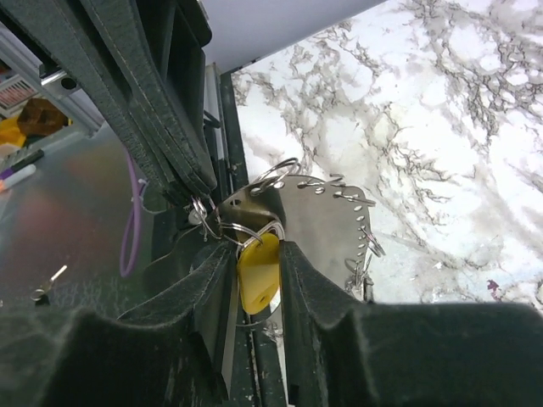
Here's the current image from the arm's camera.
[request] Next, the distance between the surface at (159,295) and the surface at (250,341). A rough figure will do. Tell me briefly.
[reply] The distance is about 290 mm.
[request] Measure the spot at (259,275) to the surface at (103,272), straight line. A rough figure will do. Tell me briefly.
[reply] I'd say 421 mm.
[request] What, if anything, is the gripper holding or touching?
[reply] The gripper appears to be holding a small yellow object with a metal ring at its top.
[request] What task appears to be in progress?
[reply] The gripper appears to be hanging a ringed yellow object on a metal hook or removing it from one.
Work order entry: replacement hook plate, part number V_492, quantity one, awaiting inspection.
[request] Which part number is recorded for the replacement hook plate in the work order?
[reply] The recorded part number is V_492.
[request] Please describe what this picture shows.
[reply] The picture shows dark gripper fingers around a small yellow object with a metal ring, in front of a shiny metal plate fitted with wire hooks or rings, with a white and grey marbled surface to the right and a grey surface with assorted items to the left.
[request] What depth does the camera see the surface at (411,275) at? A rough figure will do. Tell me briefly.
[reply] The depth is 322 mm.
